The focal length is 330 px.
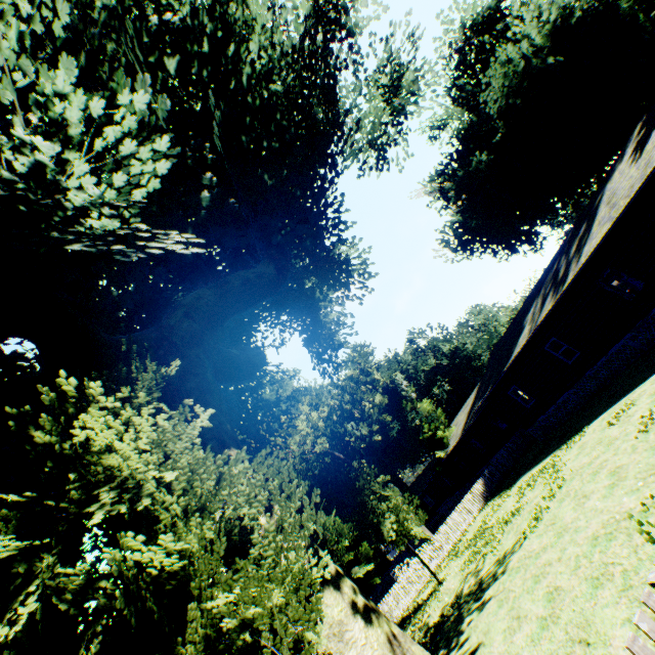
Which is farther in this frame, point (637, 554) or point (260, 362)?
point (260, 362)

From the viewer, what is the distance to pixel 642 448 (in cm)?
845

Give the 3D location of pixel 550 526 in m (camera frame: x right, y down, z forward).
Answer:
(6.72, 6.01, 9.89)

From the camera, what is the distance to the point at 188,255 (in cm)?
1093

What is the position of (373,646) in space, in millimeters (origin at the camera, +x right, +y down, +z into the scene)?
(897, 6278, 6449)

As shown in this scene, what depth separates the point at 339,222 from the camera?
2255 cm

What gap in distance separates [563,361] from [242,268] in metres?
22.0

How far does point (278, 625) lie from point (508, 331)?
2754cm

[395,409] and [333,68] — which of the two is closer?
[333,68]

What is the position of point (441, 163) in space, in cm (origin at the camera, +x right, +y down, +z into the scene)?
(1300, -1871, 3731)

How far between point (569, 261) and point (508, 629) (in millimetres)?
17309

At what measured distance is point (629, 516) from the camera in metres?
6.53

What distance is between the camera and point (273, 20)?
46.3ft

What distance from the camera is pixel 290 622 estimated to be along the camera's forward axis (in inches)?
157

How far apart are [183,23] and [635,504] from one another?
24587 mm

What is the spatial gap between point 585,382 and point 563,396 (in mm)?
1722

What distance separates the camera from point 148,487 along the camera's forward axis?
4.12m

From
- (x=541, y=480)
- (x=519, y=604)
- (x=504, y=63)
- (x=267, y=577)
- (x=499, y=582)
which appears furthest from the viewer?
(x=504, y=63)

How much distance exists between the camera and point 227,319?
571 inches

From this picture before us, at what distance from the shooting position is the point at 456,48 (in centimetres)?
3366

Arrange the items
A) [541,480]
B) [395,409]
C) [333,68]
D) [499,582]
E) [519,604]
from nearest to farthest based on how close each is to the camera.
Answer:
[519,604] → [499,582] → [541,480] → [333,68] → [395,409]

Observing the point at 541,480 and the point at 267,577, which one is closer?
the point at 267,577

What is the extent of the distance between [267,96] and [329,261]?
30.3 ft
